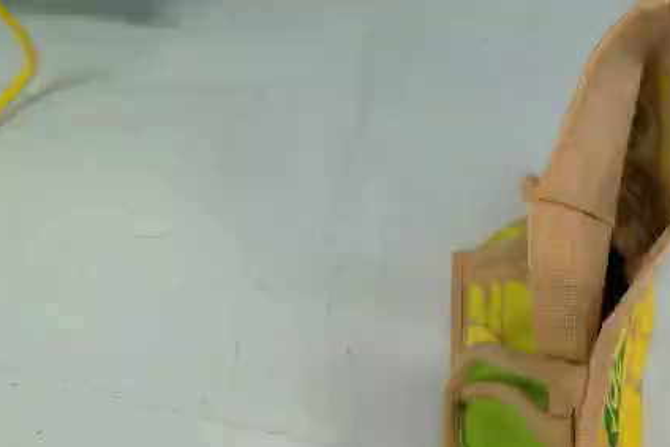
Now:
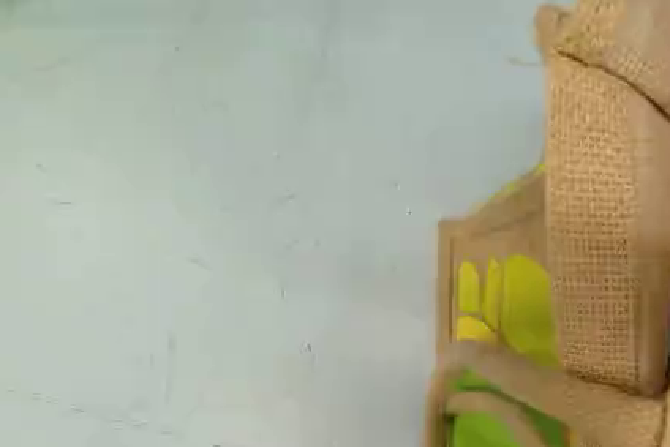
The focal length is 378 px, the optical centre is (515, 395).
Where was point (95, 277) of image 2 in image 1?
[173, 295]
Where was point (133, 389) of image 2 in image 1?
[202, 386]
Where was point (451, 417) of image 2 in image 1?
[463, 405]
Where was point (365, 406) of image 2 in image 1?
[393, 399]
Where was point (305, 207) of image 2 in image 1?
[348, 242]
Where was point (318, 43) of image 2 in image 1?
[360, 117]
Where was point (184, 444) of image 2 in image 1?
[242, 431]
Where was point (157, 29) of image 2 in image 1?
[229, 100]
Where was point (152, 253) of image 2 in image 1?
[223, 277]
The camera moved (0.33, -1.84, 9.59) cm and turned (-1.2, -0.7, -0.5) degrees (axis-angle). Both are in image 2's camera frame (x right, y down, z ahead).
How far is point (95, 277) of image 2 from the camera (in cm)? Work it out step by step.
Match in image 1: (173, 295)
Lens distortion: too large to triangulate
Depth by eye ≈ 35.6 cm
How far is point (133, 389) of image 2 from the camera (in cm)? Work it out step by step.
Match in image 1: (202, 386)
Lens distortion: too large to triangulate
Depth by eye ≈ 38.0 cm
